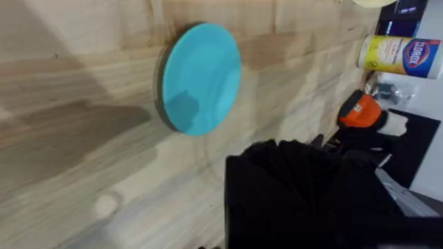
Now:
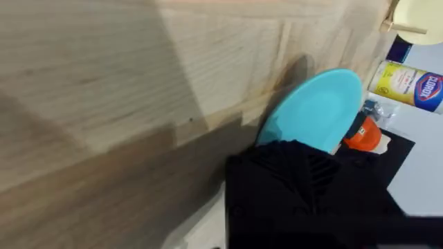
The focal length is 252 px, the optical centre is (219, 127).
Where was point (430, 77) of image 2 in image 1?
[417, 42]
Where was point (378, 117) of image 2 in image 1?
[398, 100]
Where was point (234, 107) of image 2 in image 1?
[112, 53]
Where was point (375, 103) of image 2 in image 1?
[391, 86]
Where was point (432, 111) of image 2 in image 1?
[426, 76]
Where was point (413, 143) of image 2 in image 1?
[438, 122]
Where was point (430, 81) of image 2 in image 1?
[417, 47]
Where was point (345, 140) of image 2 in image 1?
[340, 119]
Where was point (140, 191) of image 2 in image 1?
[18, 108]
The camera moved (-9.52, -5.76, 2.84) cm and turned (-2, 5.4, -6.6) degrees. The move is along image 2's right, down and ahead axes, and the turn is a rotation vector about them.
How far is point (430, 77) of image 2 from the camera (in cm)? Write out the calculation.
In image 1: (417, 42)
Lens distortion: small
Without the rotation = (417, 42) rotated by (2, -5.4, 6.6) degrees = (391, 59)
Disparity in x = 391 - 430 = -39 px
Pixels from centre = 391 - 219 = 172 px
Depth = (focal length · move right - pixels from centre · move ahead) / disparity = (252 · (-9.52) - 172 · 2.84) / (-39) = (-2399.04 - 488.48) / (-39) = -2887.52 / (-39) = 74.0 cm
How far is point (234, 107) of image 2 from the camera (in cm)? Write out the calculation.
In image 1: (112, 53)
Lens distortion: small
Without the rotation = (112, 53) rotated by (2, -5.4, 6.6) degrees = (92, 26)
Disparity in x = 92 - 234 = -142 px
Pixels from centre = 92 - 219 = -127 px
Depth = (focal length · move right - pixels from centre · move ahead) / disparity = (252 · (-9.52) - (-127) · 2.84) / (-142) = (-2399.04 - (-360.68)) / (-142) = -2038.36 / (-142) = 14.4 cm
